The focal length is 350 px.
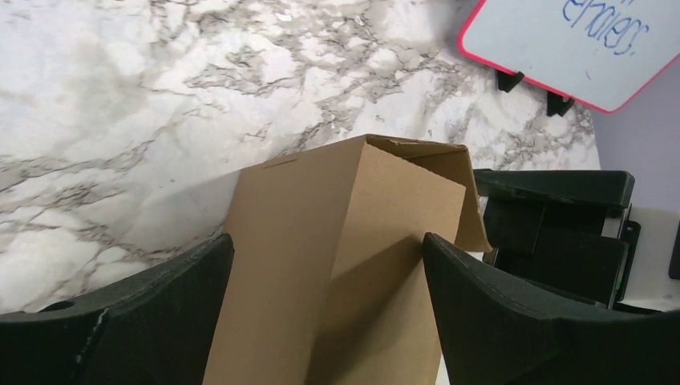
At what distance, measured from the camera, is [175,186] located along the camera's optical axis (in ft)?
0.870

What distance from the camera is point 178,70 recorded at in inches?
10.47

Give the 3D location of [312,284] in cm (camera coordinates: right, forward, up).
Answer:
(-1.2, 14.0, -3.5)

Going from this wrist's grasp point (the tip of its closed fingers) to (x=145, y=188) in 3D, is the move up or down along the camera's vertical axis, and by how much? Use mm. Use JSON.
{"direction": "up", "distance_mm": 25}

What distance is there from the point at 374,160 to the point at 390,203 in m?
0.019

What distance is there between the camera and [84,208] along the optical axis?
0.233 meters

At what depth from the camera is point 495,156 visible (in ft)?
1.639

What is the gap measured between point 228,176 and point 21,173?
129mm

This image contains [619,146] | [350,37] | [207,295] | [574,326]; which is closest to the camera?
[574,326]

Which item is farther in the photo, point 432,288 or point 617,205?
point 617,205

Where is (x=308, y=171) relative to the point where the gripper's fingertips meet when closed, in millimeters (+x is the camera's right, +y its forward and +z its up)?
(-11, 30, 32)

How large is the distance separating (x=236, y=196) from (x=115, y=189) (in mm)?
83

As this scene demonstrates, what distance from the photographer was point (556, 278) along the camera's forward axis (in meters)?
0.224

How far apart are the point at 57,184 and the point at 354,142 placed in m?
0.208

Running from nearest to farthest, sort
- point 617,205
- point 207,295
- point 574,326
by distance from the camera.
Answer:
point 574,326, point 207,295, point 617,205

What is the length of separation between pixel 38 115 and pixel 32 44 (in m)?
0.044

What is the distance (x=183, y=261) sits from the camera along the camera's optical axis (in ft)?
0.357

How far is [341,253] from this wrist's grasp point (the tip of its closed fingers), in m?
0.017

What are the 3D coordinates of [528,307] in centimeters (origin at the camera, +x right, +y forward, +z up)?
(3.8, 7.2, -2.3)

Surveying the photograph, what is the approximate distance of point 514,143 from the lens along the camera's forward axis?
0.526 meters

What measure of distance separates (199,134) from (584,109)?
2.313 ft

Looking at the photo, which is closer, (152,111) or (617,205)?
(617,205)

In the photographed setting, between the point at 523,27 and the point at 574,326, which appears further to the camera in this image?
the point at 523,27

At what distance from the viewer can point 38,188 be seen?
22.0 cm

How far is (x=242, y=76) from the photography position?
29.4 cm

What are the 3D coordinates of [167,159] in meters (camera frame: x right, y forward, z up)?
(-0.133, 0.262, 0.028)

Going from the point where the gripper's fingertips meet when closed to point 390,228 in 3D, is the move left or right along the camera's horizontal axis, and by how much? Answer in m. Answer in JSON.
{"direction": "right", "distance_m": 0.027}
